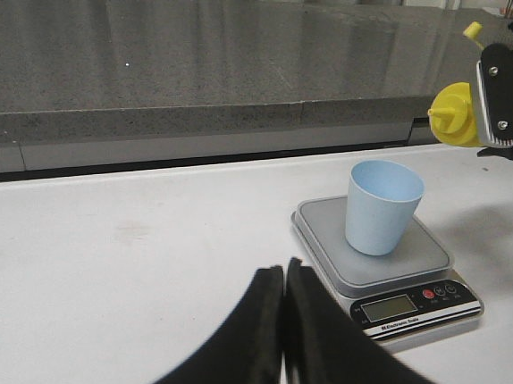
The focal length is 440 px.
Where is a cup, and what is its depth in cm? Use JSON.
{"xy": [384, 207], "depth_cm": 41.6}
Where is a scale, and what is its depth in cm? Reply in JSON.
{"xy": [424, 256], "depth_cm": 47.8}
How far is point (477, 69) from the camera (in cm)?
35.0
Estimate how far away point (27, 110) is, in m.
0.528
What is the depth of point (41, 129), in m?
0.539
